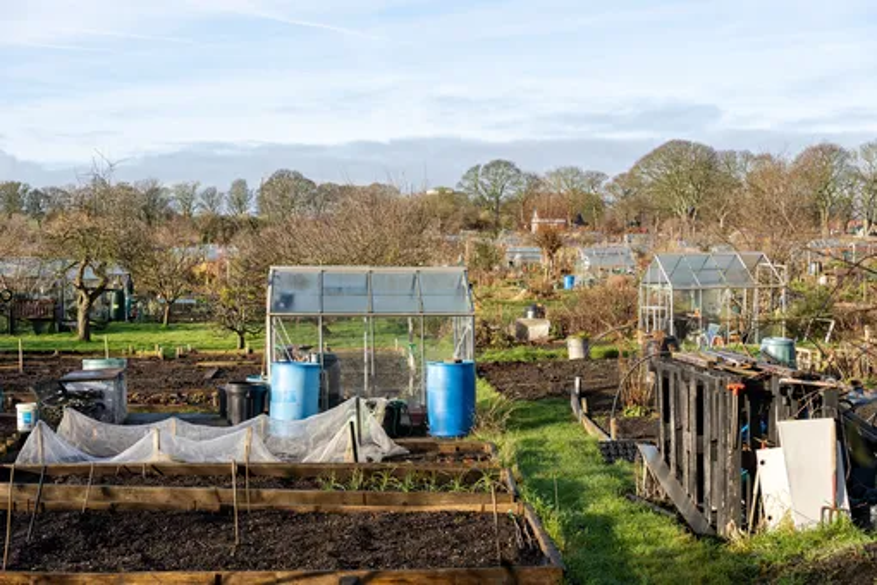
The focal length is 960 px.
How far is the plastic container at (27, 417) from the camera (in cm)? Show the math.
Opposite edges: (26, 402), (26, 432)
True span ≈ 36.8 cm
Apparent span = 432 - 402 = 30 px
Distance from the camera = focal length · true span / apparent span = 960 · 36.8 / 30 = 1177.6 cm
